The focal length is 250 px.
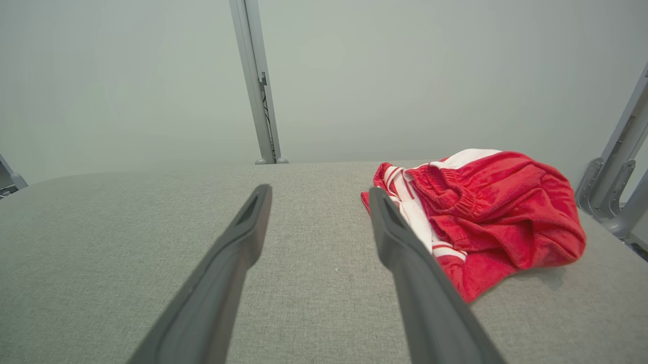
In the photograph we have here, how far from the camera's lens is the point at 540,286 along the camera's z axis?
227 mm

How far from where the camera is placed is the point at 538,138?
682mm

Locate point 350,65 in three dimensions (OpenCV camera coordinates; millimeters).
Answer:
(75, -291, 635)

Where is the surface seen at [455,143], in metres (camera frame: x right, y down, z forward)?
(0.389, -0.104, 0.714)

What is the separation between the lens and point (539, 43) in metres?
0.567

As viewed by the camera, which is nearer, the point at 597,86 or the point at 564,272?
the point at 564,272

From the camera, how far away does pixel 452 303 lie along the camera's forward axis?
6.0cm

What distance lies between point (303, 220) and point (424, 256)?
257 mm

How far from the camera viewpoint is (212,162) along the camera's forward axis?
0.811 m

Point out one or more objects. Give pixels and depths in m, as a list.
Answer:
- garment (485, 213): 0.233 m

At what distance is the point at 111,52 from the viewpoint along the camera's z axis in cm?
65.5

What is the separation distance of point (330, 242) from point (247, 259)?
0.212 meters

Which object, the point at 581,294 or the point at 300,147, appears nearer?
the point at 581,294

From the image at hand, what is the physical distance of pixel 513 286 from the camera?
0.228m

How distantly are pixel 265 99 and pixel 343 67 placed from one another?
0.787ft

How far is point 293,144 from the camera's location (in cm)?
76.5

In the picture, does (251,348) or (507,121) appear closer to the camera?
(251,348)

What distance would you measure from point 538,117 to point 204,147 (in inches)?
38.14
